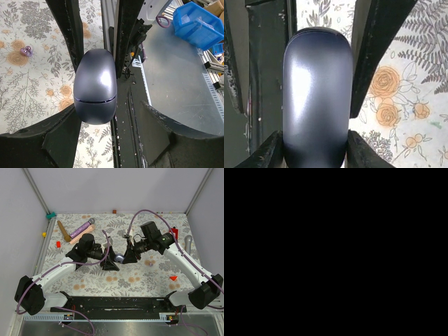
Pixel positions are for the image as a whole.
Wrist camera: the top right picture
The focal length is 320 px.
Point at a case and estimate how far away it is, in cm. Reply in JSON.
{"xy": [318, 103], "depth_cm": 11.7}
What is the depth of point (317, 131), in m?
0.12
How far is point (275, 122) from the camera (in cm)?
43.8
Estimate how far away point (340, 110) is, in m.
0.12
